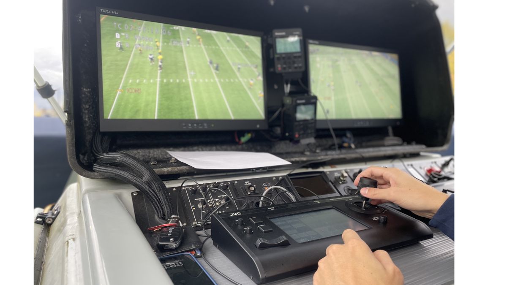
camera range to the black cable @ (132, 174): 0.776m
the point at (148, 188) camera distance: 0.756m
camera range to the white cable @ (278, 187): 0.871m
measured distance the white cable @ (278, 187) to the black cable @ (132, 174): 0.324m
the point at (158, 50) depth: 1.070m
